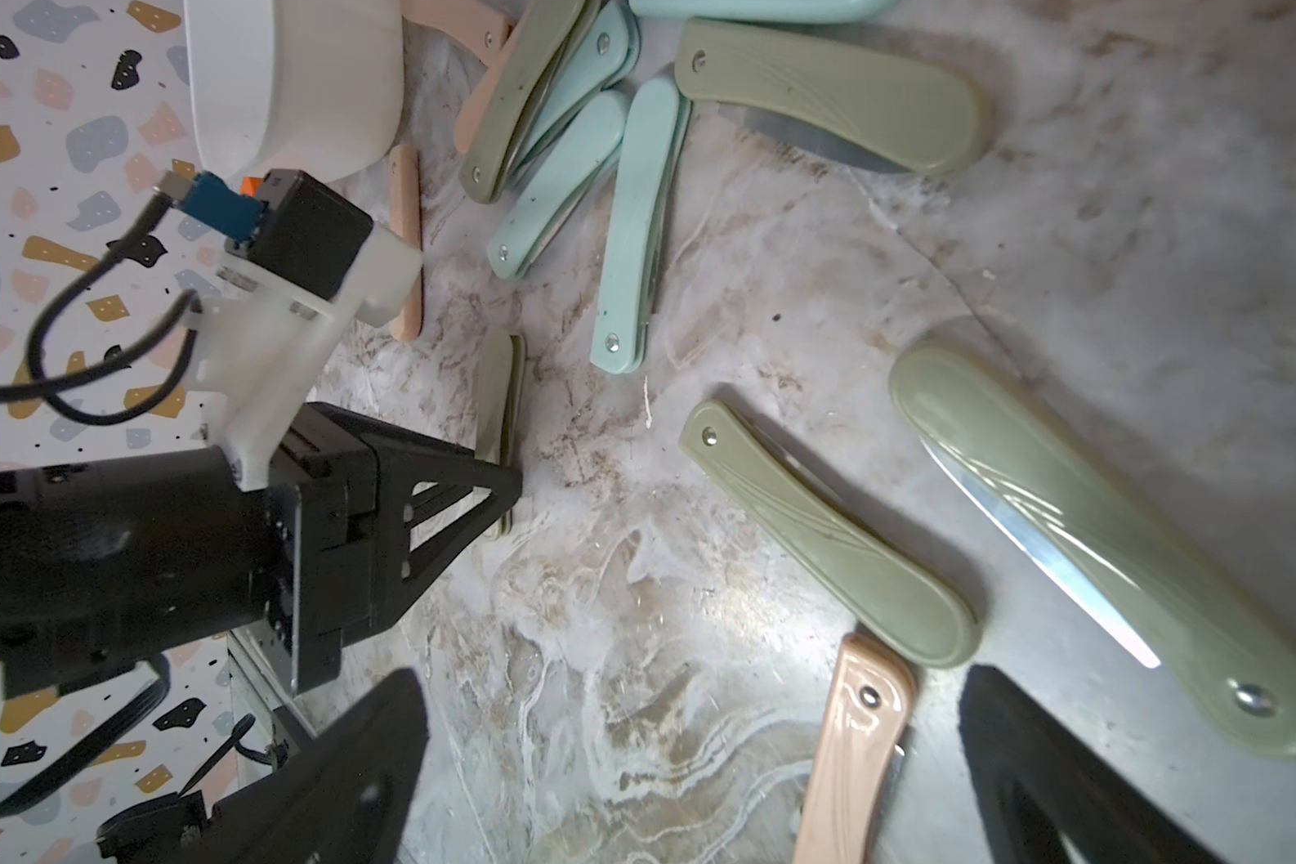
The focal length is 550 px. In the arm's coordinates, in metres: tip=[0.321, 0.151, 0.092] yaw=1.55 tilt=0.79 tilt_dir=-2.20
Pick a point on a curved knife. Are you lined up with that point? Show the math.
Curved knife: at (1059, 500)
Going straight down, the gripper lands at: (860, 579)
Gap right in the picture ≈ 0.043 m
Gap up in the picture ≈ 0.027 m
Picture right, in the arm's axes = (cos(yaw), sin(yaw)) = (cos(1.55), sin(1.55)) = (0.021, 1.000)
Picture up, in the arm's axes = (-sin(yaw), cos(yaw)) = (-1.000, 0.021)
Move = gap right × picture right + gap up × picture up = 0.043 × (0.021, 1.000) + 0.027 × (-1.000, 0.021) = (-0.026, 0.044) m
New position = tip + move = (0.321, 0.151) + (-0.026, 0.044) = (0.295, 0.195) m
Distance to move = √((-0.026)² + 0.044²) = 0.051 m
Lined up (within 0.02 m)? 0.051 ≥ 0.02, so no
